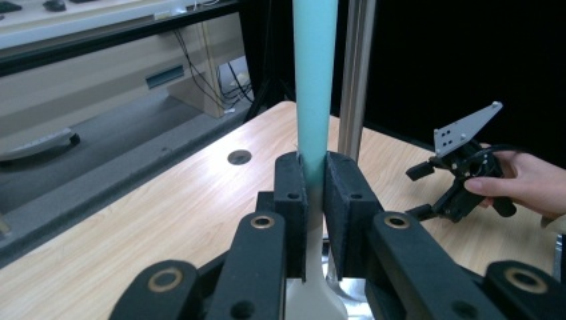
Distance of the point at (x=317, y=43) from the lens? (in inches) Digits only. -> 3
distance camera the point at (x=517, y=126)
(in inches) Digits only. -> 35
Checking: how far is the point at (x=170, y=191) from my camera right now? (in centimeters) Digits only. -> 53
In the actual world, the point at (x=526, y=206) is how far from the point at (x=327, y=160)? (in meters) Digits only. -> 0.43
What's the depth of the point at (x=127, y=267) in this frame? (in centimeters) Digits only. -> 41
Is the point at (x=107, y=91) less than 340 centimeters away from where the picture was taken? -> Yes.
